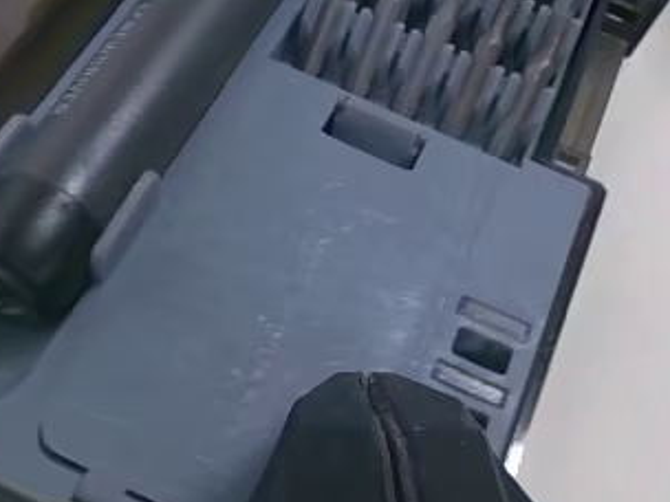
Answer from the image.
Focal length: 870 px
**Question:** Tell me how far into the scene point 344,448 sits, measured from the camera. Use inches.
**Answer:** About 3in.

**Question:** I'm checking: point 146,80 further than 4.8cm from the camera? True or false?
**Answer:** True.

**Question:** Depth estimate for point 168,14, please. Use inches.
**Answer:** About 5in.

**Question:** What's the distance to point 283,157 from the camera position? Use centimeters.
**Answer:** About 12cm.

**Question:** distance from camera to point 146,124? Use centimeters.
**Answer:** About 11cm.

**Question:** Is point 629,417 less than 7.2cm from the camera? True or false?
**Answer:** False.

